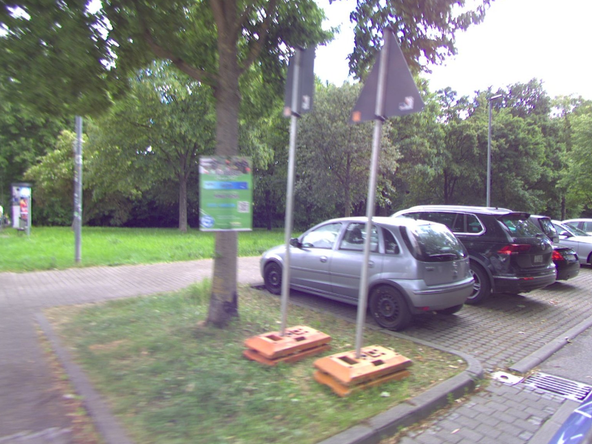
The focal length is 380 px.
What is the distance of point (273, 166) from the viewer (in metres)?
39.4

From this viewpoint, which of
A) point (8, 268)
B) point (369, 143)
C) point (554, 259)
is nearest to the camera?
point (554, 259)

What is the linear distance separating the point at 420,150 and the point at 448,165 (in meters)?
4.68

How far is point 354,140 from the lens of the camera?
1857cm

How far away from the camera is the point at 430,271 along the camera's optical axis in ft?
16.3

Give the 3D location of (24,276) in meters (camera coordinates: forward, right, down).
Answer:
(7.06, -5.14, 0.99)

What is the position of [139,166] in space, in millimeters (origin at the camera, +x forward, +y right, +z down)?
(21879, -9089, -3108)

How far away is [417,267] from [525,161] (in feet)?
110

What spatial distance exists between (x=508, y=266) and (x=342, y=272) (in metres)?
2.76

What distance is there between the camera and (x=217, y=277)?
766 centimetres

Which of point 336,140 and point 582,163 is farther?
point 582,163

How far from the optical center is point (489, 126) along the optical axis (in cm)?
3118

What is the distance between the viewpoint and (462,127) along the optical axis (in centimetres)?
3239

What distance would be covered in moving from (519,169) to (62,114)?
3555 centimetres

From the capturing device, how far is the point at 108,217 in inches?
1585

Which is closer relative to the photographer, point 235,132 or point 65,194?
point 235,132

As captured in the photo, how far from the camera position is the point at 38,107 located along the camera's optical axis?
5.76 meters

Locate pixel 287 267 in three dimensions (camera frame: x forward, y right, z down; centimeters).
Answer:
(674, -14, 77)

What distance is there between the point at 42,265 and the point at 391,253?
7194mm

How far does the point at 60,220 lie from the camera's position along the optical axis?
38326 millimetres

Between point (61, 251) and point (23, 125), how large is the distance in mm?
35827

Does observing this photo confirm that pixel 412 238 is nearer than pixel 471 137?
Yes

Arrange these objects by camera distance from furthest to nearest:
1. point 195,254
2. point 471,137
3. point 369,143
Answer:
point 471,137, point 369,143, point 195,254
